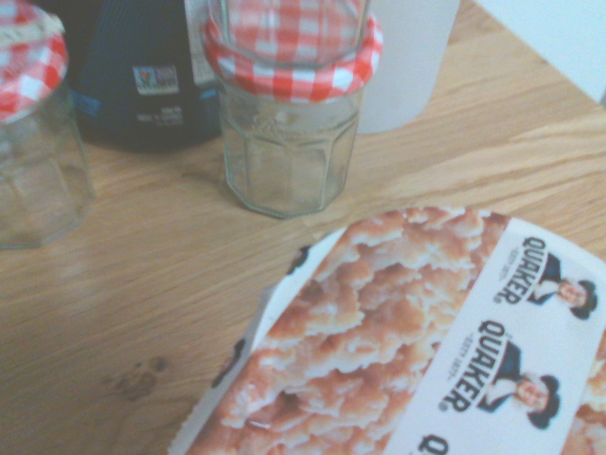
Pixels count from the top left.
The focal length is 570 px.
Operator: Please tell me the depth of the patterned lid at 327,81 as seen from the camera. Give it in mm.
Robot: Roughly 261 millimeters.
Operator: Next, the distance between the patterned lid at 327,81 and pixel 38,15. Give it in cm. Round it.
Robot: About 14 centimeters, straight-line.
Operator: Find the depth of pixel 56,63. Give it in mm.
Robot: Pixel 56,63 sits about 252 millimeters away.
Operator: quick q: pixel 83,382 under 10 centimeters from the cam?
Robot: No.
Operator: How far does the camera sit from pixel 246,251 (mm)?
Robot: Approximately 327 millimeters.
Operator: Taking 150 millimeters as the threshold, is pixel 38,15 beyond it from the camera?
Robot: Yes.
